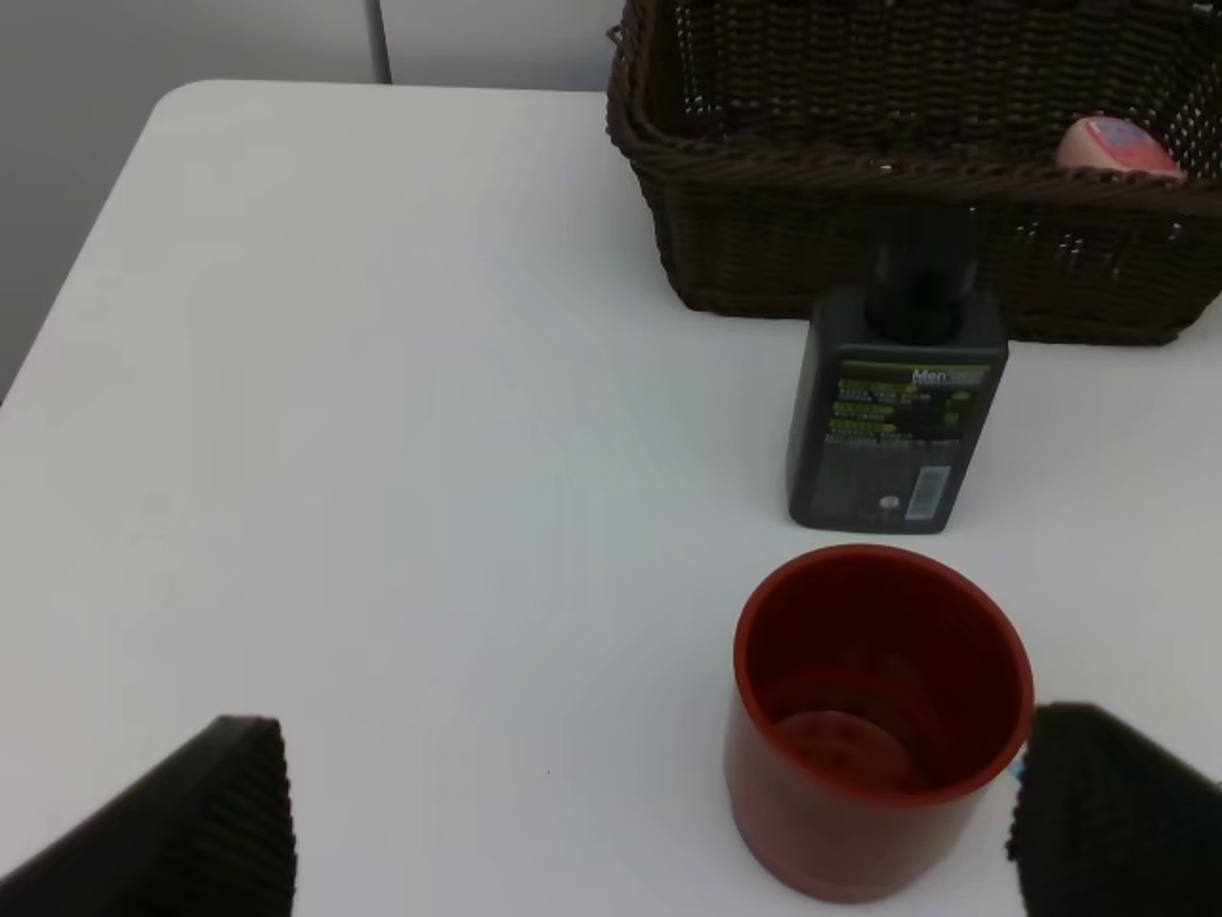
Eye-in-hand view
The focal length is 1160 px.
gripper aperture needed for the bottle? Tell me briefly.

Just about 6.7 cm.

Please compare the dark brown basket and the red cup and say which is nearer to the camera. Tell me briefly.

The red cup, by the look of it.

